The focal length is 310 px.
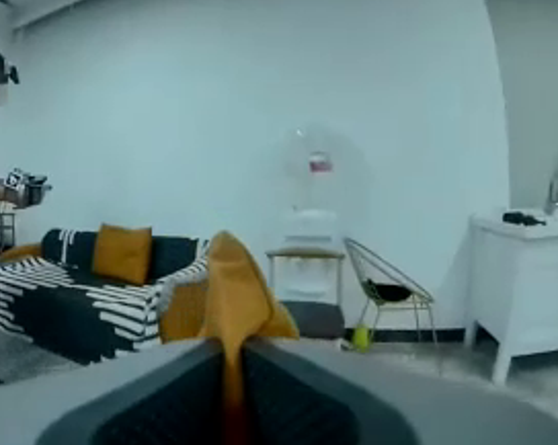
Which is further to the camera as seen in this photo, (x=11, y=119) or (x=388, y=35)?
(x=11, y=119)

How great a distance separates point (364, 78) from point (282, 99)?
50.9cm

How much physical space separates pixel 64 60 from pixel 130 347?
2.400 metres

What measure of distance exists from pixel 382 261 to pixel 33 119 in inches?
118.71

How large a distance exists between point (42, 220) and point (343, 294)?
98.18 inches

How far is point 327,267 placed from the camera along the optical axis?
5.181ft

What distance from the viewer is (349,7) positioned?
1.651 m

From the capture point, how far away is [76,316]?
1471 mm

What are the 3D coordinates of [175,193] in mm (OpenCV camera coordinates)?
(-696, -187, 1988)

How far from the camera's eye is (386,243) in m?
1.779

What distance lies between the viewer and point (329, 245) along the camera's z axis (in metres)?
1.606

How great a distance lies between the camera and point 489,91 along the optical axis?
157.5 cm

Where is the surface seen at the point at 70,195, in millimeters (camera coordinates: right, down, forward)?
(-1682, -182, 2150)

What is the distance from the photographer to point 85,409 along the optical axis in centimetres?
6.2

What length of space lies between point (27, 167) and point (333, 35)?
275.3 cm

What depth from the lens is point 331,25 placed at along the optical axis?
168.5 centimetres

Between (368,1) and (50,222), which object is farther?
(50,222)

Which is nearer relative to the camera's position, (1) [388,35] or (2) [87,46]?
(1) [388,35]

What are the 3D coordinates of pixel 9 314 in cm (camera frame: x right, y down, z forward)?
(-175.6, 68.4, 158.0)

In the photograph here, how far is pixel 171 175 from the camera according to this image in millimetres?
1977

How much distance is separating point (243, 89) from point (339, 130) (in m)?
0.661
